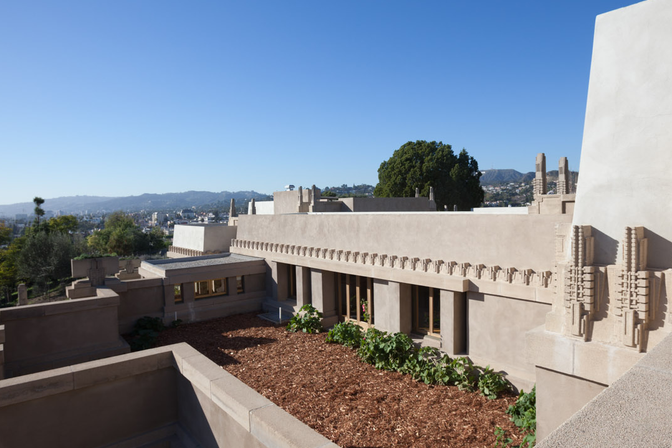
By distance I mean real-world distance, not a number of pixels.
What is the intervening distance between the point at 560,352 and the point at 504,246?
3946 millimetres

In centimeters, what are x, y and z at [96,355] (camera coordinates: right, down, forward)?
(-661, 367, 1270)

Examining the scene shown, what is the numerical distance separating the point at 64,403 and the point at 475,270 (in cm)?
839

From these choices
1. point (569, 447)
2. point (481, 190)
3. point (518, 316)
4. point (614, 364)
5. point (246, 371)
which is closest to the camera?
point (569, 447)

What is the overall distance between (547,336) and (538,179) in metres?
10.6

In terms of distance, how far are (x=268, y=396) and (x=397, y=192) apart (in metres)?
38.3

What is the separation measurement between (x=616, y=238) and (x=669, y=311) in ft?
3.82

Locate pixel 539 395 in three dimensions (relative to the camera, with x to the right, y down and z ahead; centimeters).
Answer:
(323, 272, 673)

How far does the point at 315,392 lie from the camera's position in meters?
10.3

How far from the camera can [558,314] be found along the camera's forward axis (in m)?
6.59

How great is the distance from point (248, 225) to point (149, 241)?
4727 centimetres

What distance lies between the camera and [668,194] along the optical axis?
567 centimetres

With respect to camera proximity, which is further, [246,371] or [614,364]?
[246,371]

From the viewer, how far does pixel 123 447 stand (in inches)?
273

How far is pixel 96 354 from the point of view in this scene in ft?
41.8

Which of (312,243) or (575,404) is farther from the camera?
(312,243)

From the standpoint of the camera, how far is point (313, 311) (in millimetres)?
15488

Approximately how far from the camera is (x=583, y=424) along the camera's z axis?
214cm

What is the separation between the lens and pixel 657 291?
225 inches

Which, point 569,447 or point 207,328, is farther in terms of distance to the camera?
point 207,328

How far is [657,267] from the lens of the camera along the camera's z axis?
5.81 metres

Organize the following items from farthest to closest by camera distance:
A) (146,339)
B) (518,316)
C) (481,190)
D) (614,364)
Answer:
1. (481,190)
2. (146,339)
3. (518,316)
4. (614,364)

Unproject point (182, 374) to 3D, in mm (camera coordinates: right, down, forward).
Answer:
(-2330, 2311, 6923)
